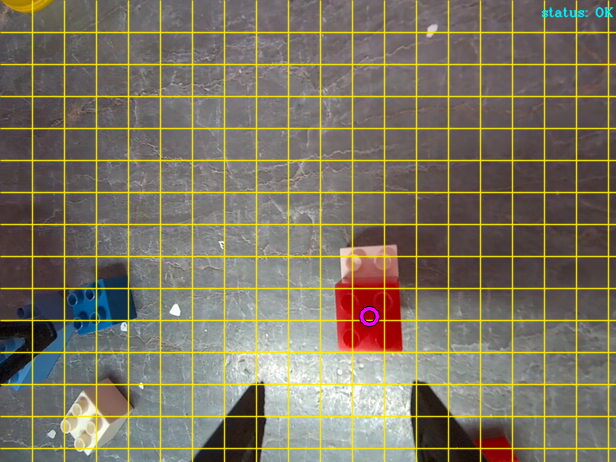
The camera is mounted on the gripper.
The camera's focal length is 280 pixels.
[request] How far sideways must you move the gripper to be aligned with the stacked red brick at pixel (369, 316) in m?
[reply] right 0.016 metres
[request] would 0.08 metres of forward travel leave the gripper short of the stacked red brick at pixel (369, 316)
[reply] no
